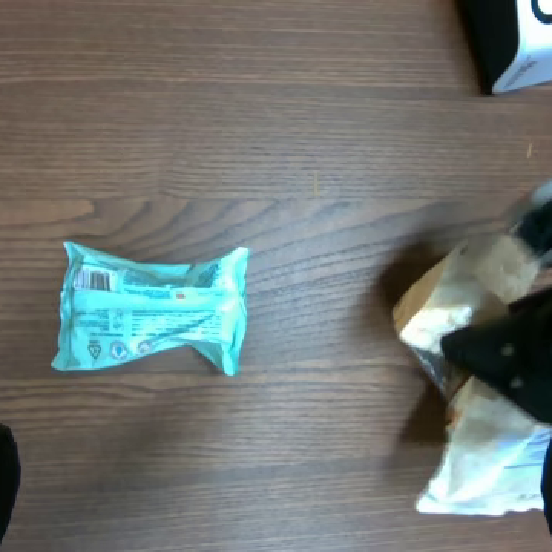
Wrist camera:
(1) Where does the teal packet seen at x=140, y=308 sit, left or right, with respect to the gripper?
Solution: Left
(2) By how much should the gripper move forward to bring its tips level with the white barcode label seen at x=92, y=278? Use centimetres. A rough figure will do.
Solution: About 22 centimetres
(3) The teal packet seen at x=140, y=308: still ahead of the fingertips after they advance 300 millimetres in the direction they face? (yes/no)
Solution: No
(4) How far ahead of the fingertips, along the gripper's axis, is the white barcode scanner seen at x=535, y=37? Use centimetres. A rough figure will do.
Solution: About 32 centimetres
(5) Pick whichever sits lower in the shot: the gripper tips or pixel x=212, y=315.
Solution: The gripper tips
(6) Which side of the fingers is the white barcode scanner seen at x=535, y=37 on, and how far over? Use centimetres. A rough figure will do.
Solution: 18 centimetres to the right
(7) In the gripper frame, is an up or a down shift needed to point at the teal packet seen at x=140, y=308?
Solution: Down
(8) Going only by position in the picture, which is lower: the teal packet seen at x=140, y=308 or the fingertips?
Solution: The fingertips
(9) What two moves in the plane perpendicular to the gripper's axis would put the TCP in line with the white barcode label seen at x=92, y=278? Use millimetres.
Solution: 117 millimetres to the left, 70 millimetres down
